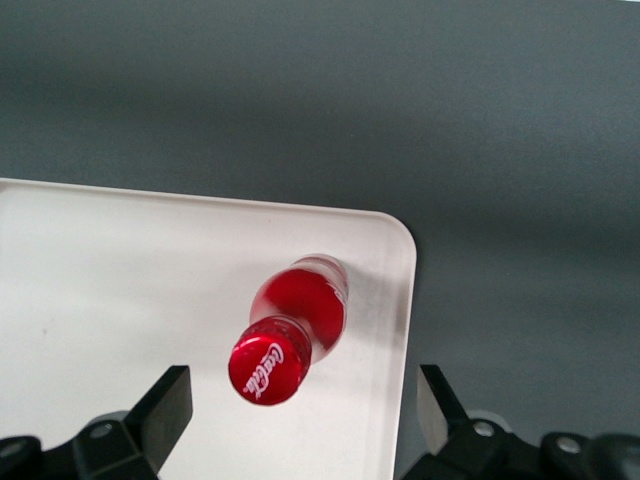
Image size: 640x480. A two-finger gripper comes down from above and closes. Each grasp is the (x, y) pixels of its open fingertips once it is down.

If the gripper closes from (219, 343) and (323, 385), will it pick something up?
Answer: Yes

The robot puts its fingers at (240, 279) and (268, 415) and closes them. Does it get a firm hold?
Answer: Yes

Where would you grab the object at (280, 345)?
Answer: [[228, 313], [331, 373]]

